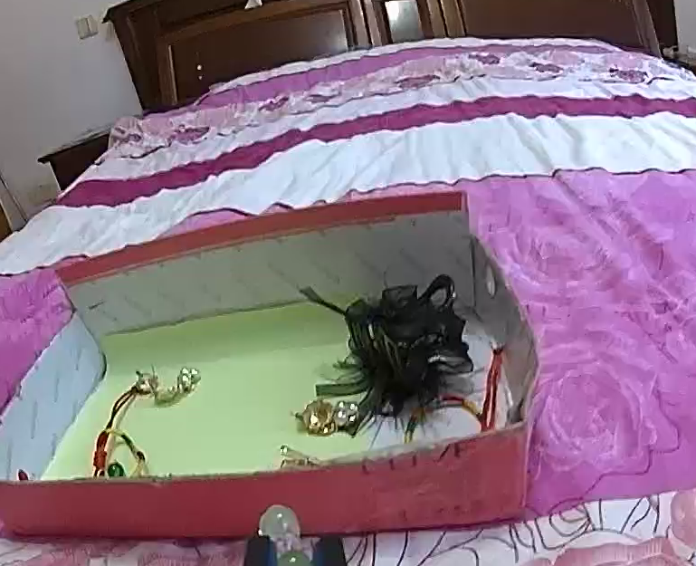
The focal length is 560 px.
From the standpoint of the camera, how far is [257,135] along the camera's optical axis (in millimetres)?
1078

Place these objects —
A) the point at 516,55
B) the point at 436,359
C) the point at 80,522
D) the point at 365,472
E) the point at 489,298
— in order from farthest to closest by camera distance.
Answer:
the point at 516,55 → the point at 489,298 → the point at 436,359 → the point at 80,522 → the point at 365,472

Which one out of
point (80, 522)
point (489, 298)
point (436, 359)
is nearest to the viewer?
point (80, 522)

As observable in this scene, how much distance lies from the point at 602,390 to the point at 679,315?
94 mm

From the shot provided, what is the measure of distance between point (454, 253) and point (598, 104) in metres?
0.757

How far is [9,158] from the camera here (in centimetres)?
216.3

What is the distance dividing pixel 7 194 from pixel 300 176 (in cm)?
218.8

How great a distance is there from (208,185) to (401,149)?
292 mm

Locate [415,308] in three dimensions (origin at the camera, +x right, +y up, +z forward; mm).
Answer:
(34, -12, 281)

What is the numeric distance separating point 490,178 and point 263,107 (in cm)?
95.1

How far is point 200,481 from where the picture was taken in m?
0.199

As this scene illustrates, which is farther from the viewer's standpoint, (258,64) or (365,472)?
(258,64)

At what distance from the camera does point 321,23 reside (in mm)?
1775

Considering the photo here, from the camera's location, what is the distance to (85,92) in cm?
202.8

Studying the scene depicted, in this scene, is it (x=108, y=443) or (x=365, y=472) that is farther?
(x=108, y=443)

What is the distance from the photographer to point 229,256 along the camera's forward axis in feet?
1.109

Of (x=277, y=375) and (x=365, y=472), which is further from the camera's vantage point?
(x=277, y=375)

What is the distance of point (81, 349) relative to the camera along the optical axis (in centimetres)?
35.9

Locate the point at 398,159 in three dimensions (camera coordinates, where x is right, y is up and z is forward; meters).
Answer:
(0.065, 0.156, 0.688)

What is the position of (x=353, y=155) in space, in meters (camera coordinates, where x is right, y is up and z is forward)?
(0.010, 0.172, 0.733)

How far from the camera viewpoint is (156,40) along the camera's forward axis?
6.192ft

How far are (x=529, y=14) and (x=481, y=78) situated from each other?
0.770 metres

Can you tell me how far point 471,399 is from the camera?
27.3 cm
